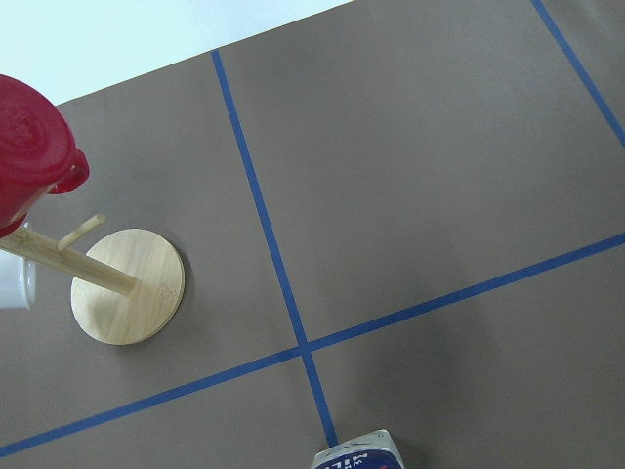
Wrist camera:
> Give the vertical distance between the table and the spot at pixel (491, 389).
0 mm.
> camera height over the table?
472 mm.
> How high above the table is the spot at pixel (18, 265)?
143 mm.
